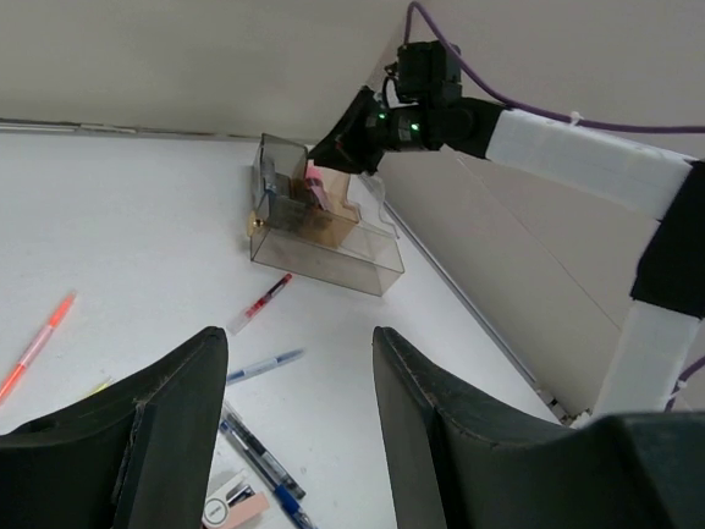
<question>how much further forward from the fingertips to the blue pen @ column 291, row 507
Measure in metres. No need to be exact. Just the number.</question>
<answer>0.04</answer>
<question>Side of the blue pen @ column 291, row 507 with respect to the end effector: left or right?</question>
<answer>left</answer>
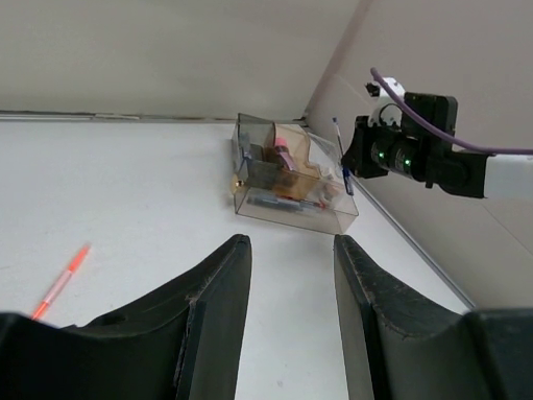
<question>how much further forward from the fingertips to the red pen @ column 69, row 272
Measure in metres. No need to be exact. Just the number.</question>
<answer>0.15</answer>
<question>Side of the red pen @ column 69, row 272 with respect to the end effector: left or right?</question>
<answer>left</answer>
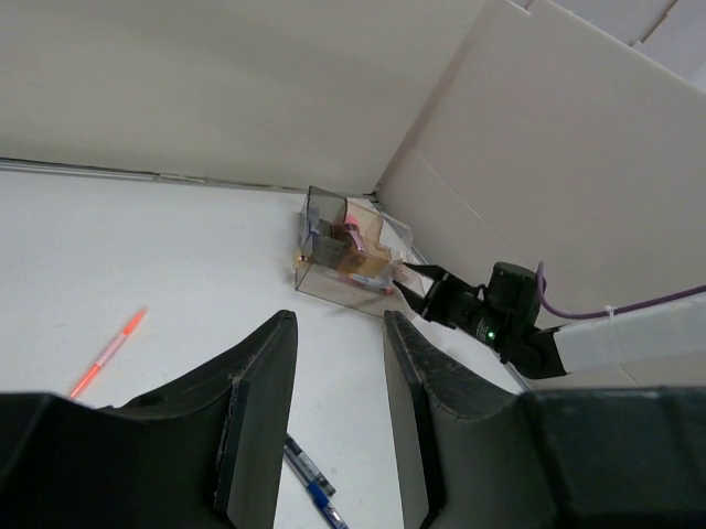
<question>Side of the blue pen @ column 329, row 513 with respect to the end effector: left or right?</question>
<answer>left</answer>
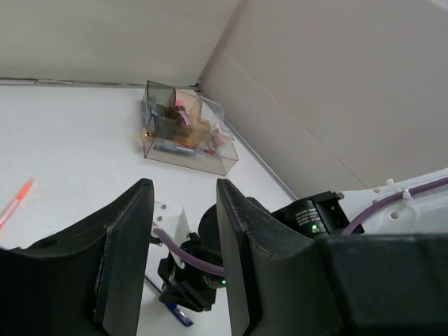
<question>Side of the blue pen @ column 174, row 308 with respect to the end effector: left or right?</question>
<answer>left</answer>
